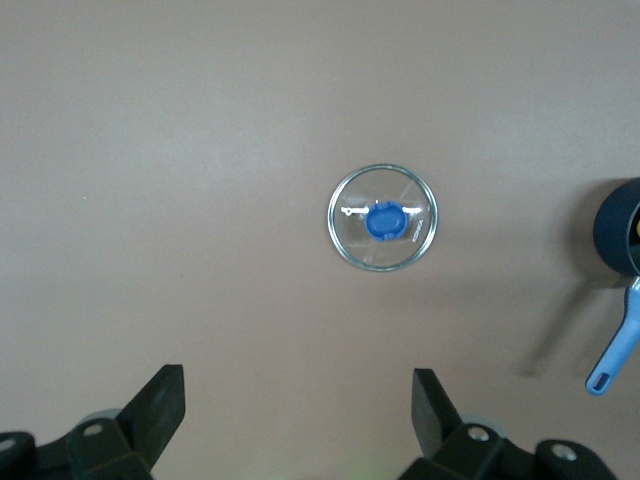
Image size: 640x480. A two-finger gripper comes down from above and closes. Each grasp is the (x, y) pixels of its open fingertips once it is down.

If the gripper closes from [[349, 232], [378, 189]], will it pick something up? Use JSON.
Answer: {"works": false, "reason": "slips"}

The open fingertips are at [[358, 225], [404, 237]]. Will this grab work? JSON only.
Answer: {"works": true}

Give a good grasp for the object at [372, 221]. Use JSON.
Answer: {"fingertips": [[368, 241], [400, 198]]}

